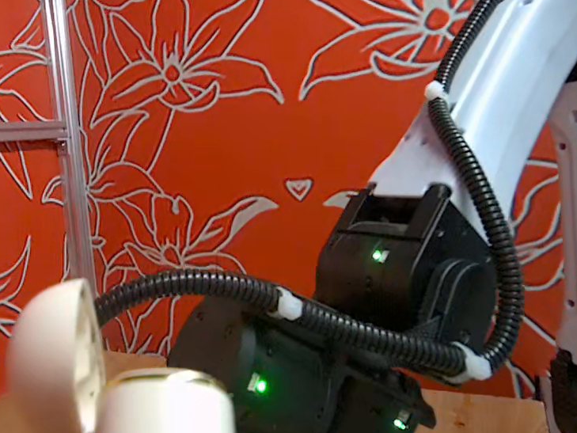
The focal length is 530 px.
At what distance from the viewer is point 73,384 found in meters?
0.080

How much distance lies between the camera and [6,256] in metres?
0.822

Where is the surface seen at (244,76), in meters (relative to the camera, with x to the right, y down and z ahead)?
(-0.075, -0.212, 0.855)

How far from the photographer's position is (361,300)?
296 mm

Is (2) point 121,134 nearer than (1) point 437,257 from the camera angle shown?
No

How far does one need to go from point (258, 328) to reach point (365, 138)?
2.008 feet

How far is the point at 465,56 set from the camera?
355 mm

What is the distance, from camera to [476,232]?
0.989ft

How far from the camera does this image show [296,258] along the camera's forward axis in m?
0.880

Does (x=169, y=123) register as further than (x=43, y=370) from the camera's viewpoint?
Yes

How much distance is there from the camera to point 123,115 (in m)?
0.932

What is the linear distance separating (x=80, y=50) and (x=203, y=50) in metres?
0.260

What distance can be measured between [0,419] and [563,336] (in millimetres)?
663

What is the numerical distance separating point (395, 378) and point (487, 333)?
5.3 centimetres

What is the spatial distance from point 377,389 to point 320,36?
2.057ft

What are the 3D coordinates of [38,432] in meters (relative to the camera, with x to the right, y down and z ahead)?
(-0.043, 0.035, 0.086)

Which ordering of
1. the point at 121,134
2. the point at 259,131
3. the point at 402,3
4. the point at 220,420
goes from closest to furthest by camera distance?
1. the point at 220,420
2. the point at 402,3
3. the point at 259,131
4. the point at 121,134

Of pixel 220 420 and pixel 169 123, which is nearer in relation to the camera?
pixel 220 420

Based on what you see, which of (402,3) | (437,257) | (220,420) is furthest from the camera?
(402,3)

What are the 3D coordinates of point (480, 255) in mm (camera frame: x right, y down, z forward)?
(90, 17, 300)

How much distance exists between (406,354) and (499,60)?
0.562ft

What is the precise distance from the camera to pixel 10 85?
83.3cm

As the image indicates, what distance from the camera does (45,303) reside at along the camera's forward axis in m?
0.084
